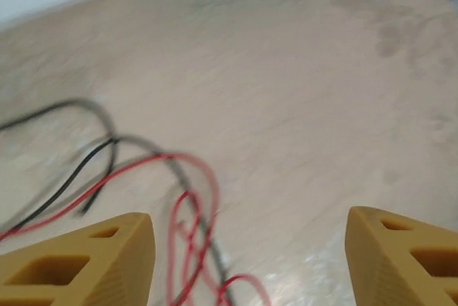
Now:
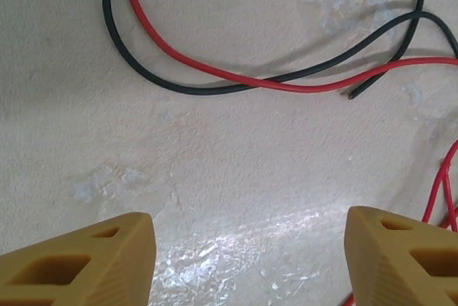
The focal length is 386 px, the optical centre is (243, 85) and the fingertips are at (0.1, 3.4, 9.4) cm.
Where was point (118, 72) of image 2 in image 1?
out of view
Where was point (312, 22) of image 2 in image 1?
[35, 179]
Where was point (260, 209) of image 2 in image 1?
out of view
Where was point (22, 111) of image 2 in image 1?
out of view
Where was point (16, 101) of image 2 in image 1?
out of view
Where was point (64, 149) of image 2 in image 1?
out of view
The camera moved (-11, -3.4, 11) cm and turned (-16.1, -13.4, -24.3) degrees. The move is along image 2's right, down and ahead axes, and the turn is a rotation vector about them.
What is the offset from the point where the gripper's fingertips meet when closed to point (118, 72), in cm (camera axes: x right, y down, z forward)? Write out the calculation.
Same point in image 1: out of view, so can't triangulate
Depth by eye ~ 15.6 cm
Right of the camera = (x - centre x) * depth / focal length = (118 - 243) * 15.6 / 386 = -5.1 cm
Down from the camera = (y - centre y) * depth / focal length = (72 - 85) * 15.6 / 386 = -0.5 cm
From the fingertips = (right, down, depth) - fingertips = (-5.1, -0.5, 15.6) - (0.1, 3.4, 9.4) = (-5.2, -3.9, 6.2) cm
Between the fingers? no
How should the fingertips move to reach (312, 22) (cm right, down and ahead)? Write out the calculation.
Same point in image 1: (35, 179)
Lens distortion: small
Corrected for the turn = (35, 179) rotated by (16.1, 13.4, 24.3) degrees = (142, 1)
Shift in x = 142 - 312 = -170 px
Pixels from centre = 142 - 243 = -101 px
Depth = (focal length * move right - pixels from centre * move ahead) / shift = (386 * (-11) - (-101) * 11) / (-170) = (-4246 - (-1111)) / (-170) = -3135 / (-170) = 18.4 cm
Right of the camera = (x - centre x) * depth / focal length = (312 - 243) * 18.4 / 386 = 3.3 cm
Down from the camera = (y - centre y) * depth / focal length = (22 - 85) * 18.4 / 386 = -3.0 cm
From the fingertips = (right, down, depth) - fingertips = (3.3, -3.0, 18.4) - (0.1, 3.4, 9.4) = (3.2, -6.4, 9.0) cm
Between the fingers? no
